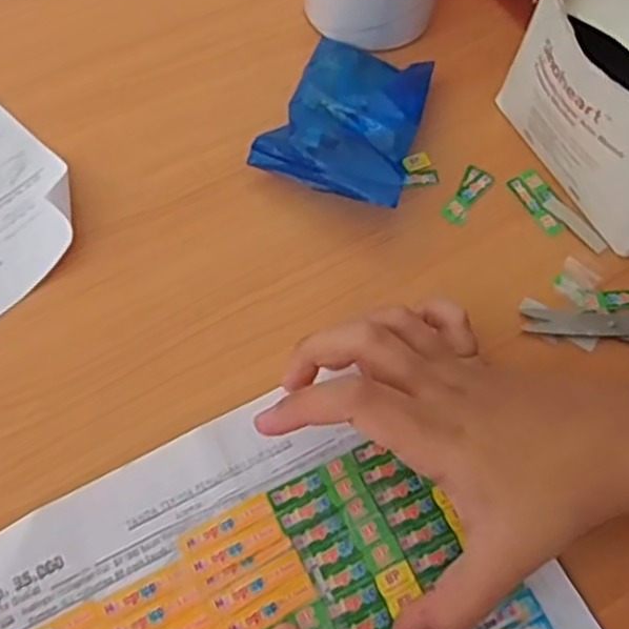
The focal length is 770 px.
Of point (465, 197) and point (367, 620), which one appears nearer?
point (367, 620)

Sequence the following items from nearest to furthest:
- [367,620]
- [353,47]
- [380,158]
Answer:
1. [367,620]
2. [380,158]
3. [353,47]

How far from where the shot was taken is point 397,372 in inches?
12.21

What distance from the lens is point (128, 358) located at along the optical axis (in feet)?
1.242

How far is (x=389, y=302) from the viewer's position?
1.291ft

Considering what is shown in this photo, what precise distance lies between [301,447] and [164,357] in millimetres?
87

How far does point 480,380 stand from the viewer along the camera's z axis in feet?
1.062

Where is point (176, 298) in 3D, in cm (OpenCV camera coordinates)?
(-6.9, -1.0, 38.9)

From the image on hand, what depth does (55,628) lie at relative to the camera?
313mm

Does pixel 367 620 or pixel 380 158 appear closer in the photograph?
pixel 367 620

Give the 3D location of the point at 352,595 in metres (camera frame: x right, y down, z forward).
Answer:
(0.015, 0.110, 0.326)

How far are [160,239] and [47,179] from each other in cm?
6.9

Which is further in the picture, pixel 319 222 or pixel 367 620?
pixel 319 222

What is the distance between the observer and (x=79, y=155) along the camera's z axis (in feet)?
1.321

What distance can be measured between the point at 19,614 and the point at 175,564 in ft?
0.195

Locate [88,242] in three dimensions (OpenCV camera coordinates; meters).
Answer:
(-0.113, -0.038, 0.386)

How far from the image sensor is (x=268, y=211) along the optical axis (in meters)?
0.403

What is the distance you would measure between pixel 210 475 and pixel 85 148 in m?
0.188

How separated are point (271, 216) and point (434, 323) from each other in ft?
0.361

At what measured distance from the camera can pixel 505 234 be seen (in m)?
0.397

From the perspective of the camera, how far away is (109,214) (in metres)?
0.392

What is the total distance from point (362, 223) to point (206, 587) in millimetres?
187

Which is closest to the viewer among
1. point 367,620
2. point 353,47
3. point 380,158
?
point 367,620
